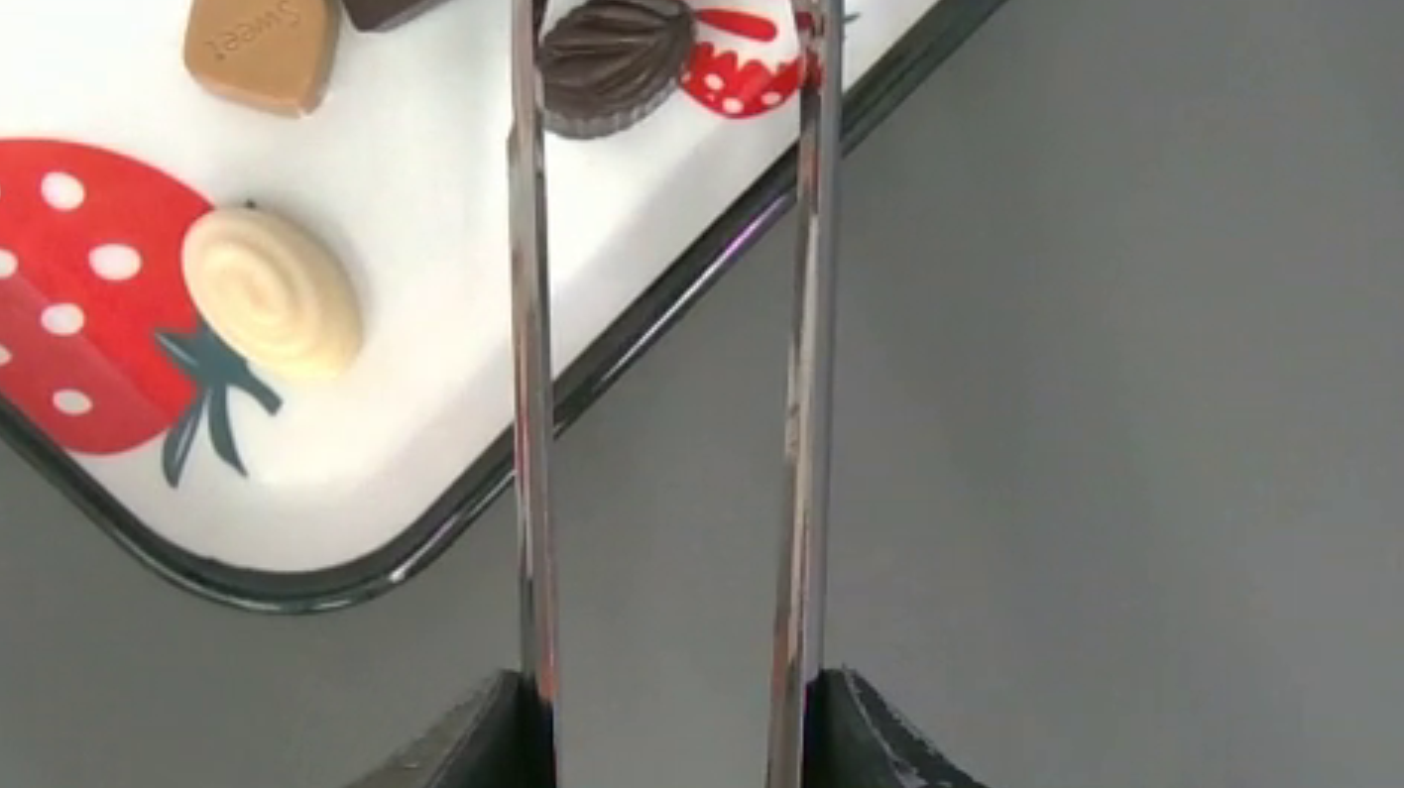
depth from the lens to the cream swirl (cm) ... 23.0
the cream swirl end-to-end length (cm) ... 3.9
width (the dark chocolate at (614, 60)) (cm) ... 3.1
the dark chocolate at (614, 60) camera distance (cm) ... 22.3
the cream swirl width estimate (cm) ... 2.7
